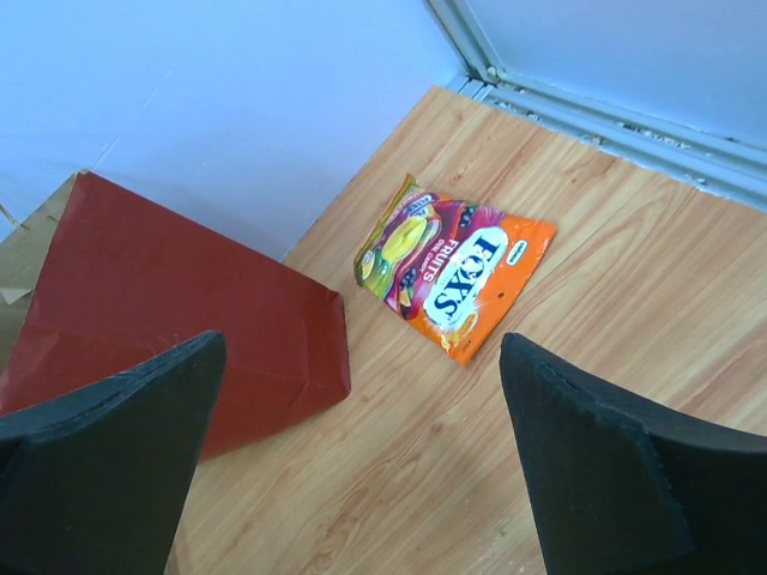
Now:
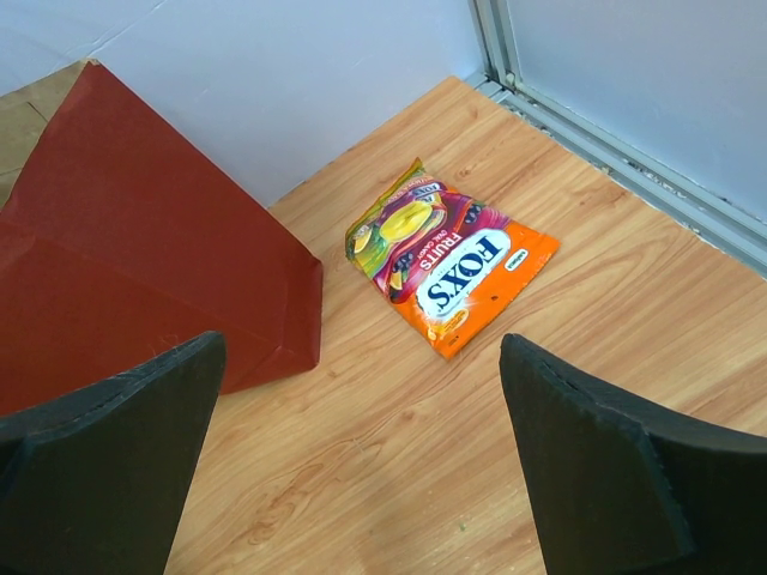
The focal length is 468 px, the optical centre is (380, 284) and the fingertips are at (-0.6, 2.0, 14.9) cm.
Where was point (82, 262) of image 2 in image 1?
[103, 344]
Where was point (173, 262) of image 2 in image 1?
[186, 327]
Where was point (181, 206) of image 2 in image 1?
[186, 275]
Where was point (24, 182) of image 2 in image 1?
[42, 287]
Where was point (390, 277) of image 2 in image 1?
[398, 295]
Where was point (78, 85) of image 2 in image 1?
[73, 195]
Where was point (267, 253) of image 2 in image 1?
[280, 297]
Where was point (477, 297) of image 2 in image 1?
[484, 298]
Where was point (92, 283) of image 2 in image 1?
[116, 360]
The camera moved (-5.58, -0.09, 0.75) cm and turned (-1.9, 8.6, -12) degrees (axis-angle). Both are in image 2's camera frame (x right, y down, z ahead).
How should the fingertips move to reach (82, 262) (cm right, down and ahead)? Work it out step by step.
Match in image 1: (103, 344)
Lens distortion: small
With the camera's turn undone = (103, 344) rotated by (1.9, -8.6, 12) degrees = (-7, 261)
Disparity in x = -7 - 82 = -89 px
Pixels from centre = -7 - 380 = -387 px
Depth = (focal length * move right - pixels from centre * move ahead) / disparity = (468 * (-5.58) - (-387) * 0.75) / (-89) = (-2611.44 - (-290.25)) / (-89) = -2321.19 / (-89) = 26.1 cm
Right of the camera ≈ -16.8 cm
Down from the camera ≈ -1.3 cm
From the fingertips = (right, down, depth) - fingertips = (-16.8, -1.3, 26.1) - (-0.6, 2.0, 14.9) = (-16.2, -3.3, 11.2) cm
Would closing now pinch that exact spot? no
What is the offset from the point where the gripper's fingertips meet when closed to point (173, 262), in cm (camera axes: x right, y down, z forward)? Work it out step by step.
Match in image 1: (186, 327)
Lens distortion: small
With the camera's turn undone = (186, 327) rotated by (1.9, -8.6, 12) degrees = (95, 262)
Disparity in x = 95 - 173 = -78 px
Pixels from centre = 95 - 380 = -285 px
Depth = (focal length * move right - pixels from centre * move ahead) / disparity = (468 * (-5.58) - (-285) * 0.75) / (-78) = (-2611.44 - (-213.75)) / (-78) = -2397.69 / (-78) = 30.7 cm
Right of the camera = (x - centre x) * depth / focal length = (173 - 380) * 30.7 / 468 = -13.6 cm
Down from the camera = (y - centre y) * depth / focal length = (262 - 284) * 30.7 / 468 = -1.4 cm
From the fingertips = (right, down, depth) - fingertips = (-13.6, -1.4, 30.7) - (-0.6, 2.0, 14.9) = (-13.0, -3.4, 15.8) cm
Would closing now pinch that exact spot? no
